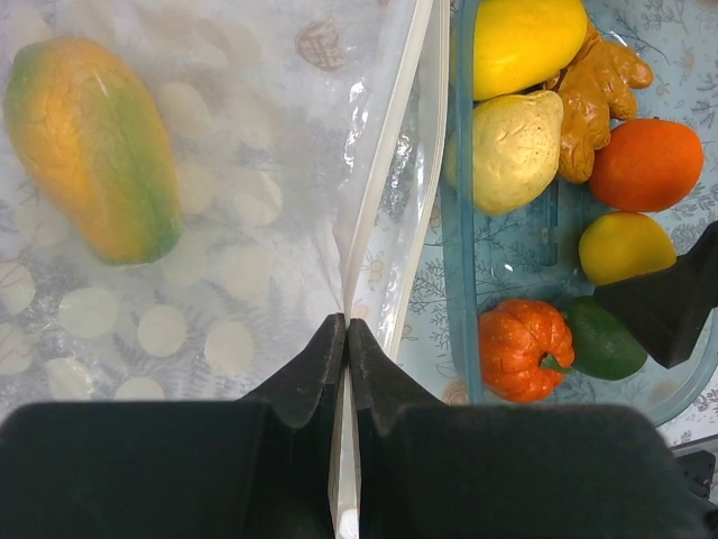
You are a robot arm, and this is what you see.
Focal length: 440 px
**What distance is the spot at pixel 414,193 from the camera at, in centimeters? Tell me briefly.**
About 33 centimeters.

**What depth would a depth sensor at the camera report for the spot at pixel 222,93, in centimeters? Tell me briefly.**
About 27 centimeters.

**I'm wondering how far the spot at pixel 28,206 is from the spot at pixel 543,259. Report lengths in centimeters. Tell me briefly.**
~38 centimeters

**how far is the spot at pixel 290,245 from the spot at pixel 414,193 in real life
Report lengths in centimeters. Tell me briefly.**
About 10 centimeters, straight-line.

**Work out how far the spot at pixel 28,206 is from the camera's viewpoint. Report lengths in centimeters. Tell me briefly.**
It's roughly 25 centimeters from the lens.

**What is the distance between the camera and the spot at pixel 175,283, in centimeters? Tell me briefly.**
Its depth is about 28 centimeters.

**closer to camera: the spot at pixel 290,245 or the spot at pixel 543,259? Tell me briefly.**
the spot at pixel 290,245

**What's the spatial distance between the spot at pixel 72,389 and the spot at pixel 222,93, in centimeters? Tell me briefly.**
Close to 21 centimeters.

